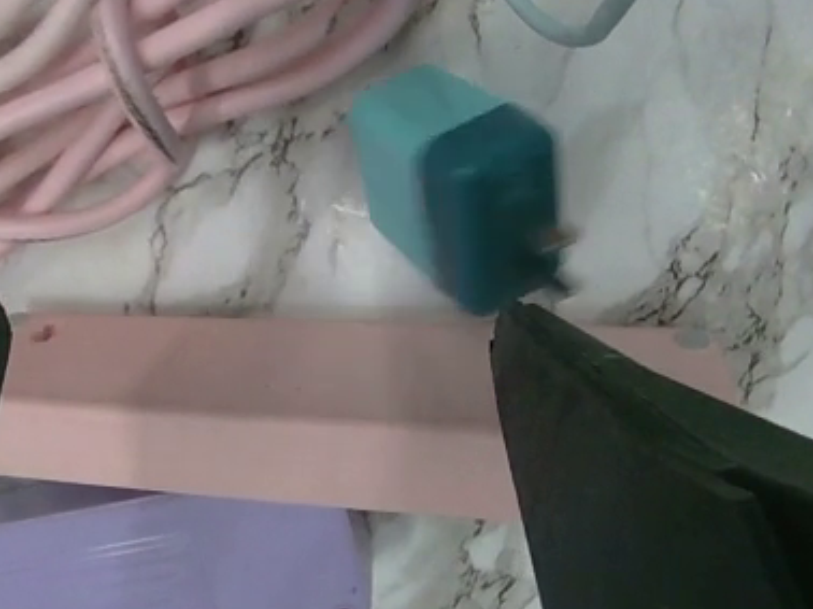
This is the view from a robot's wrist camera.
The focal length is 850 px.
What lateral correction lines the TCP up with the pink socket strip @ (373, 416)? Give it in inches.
right 1.0 inches
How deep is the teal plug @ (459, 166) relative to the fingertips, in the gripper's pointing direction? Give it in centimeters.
about 2.9 centimeters
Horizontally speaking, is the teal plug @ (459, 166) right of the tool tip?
yep
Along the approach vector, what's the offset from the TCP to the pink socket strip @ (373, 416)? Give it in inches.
about 0.4 inches
